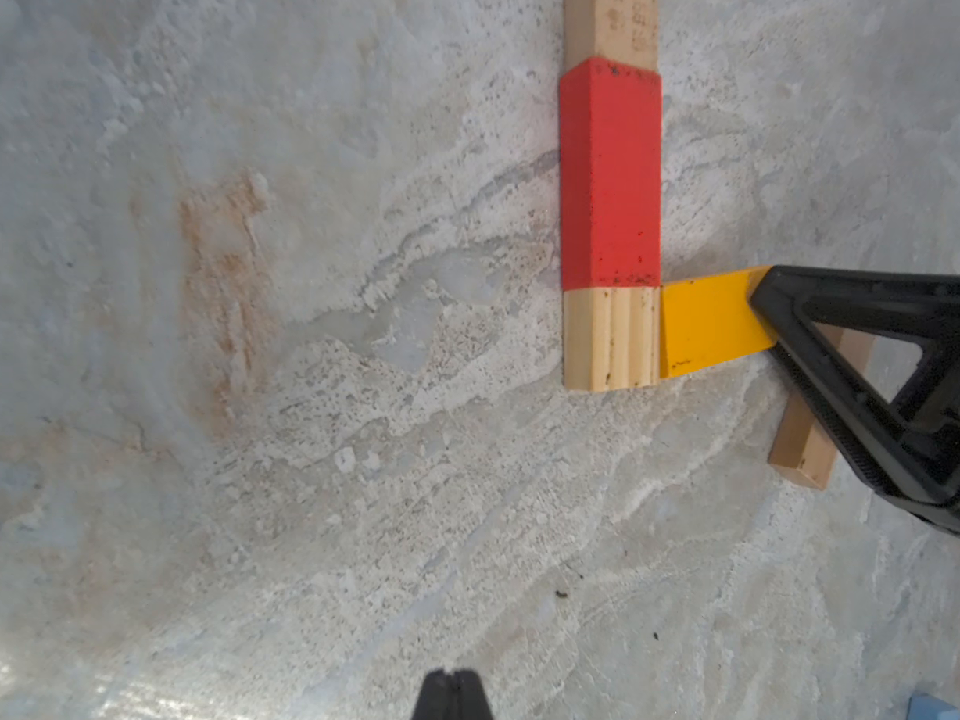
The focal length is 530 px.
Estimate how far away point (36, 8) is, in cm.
10.2
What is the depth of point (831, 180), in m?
0.23
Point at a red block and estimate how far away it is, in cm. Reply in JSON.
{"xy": [607, 96], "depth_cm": 15.1}
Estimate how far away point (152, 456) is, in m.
0.12
